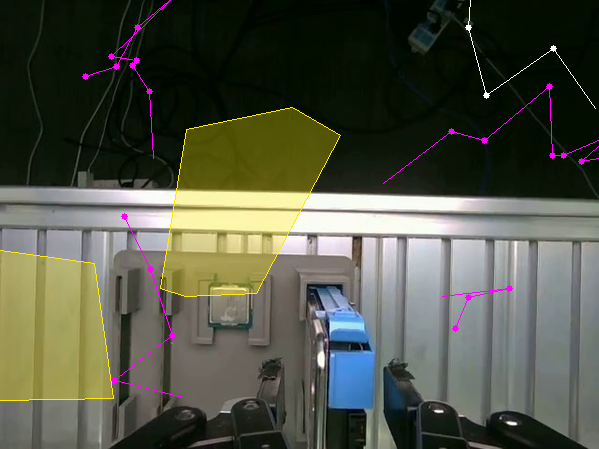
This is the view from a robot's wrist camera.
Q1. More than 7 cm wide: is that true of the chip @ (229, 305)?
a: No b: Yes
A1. a: No

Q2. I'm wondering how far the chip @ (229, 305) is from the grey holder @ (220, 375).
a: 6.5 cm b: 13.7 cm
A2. a: 6.5 cm

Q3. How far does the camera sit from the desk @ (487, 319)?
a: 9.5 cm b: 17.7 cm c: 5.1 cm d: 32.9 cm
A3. d: 32.9 cm

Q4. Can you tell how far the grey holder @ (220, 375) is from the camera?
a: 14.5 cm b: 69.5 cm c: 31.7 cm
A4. c: 31.7 cm

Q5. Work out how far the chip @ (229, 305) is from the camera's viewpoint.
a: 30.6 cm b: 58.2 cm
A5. a: 30.6 cm

